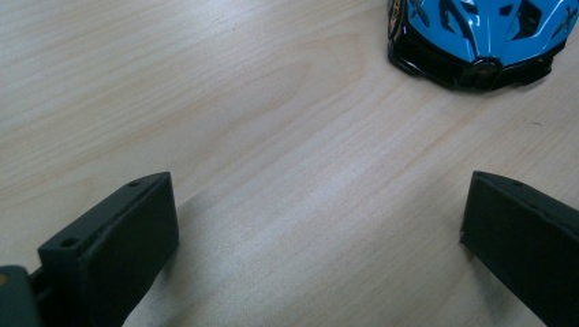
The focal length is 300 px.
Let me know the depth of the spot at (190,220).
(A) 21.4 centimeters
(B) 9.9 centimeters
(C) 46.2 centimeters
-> B
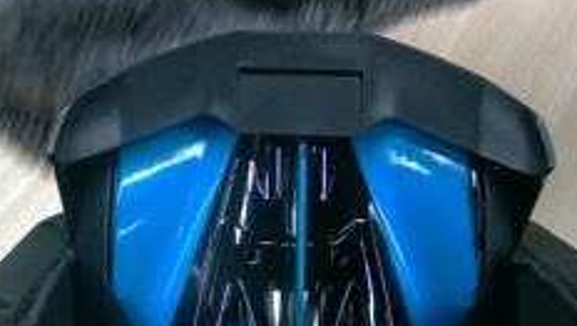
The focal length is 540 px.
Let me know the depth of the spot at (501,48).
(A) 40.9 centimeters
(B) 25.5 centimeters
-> B
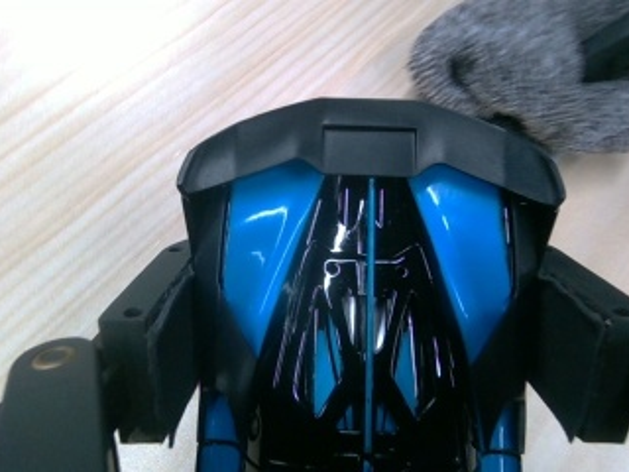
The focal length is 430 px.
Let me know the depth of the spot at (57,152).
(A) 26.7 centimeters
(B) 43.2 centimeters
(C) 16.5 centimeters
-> C
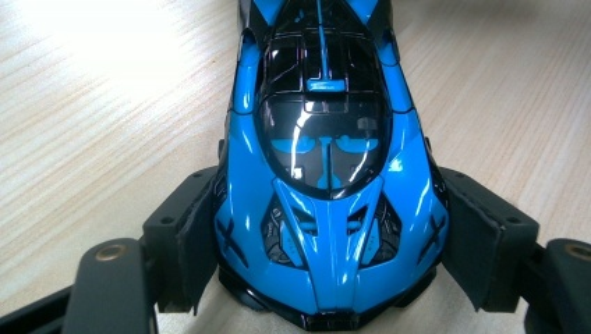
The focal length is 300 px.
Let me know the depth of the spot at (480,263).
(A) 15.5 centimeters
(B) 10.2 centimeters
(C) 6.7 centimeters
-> C
